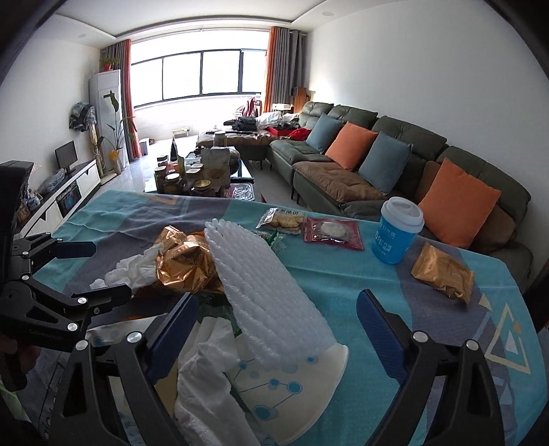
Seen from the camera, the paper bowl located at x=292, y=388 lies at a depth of 10.4 cm.
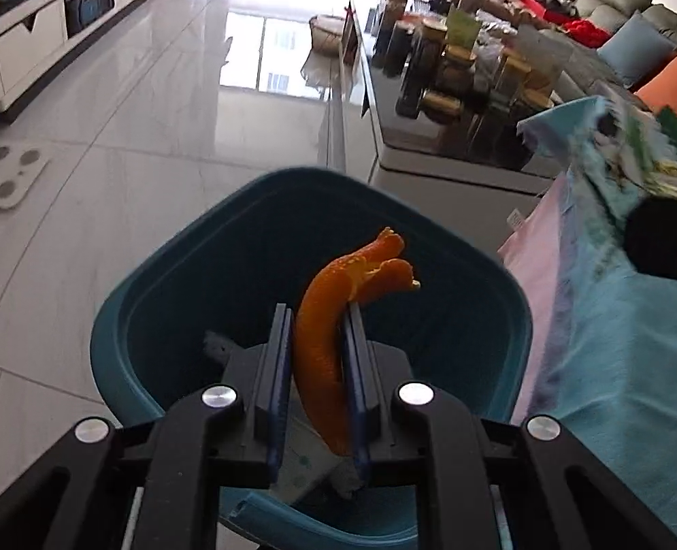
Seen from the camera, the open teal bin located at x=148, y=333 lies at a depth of 23.2 cm.
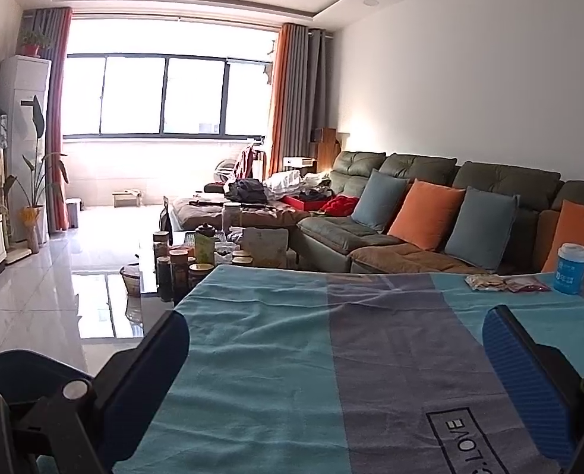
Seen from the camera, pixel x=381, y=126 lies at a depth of 313.5 cm.
